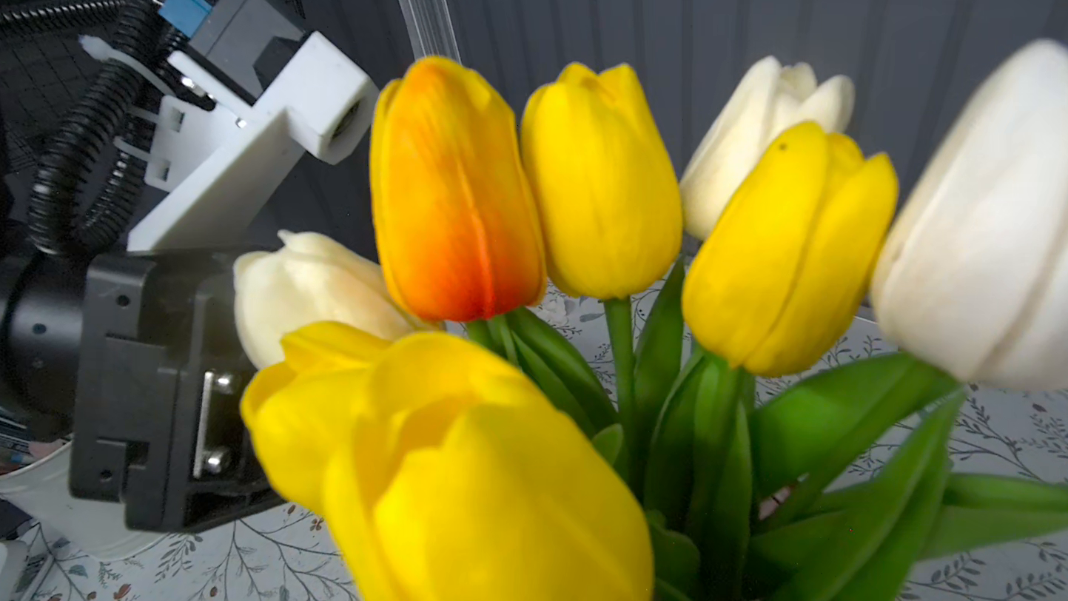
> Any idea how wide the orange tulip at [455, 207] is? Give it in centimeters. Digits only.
2.9
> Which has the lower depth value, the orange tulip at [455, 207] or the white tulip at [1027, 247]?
white tulip
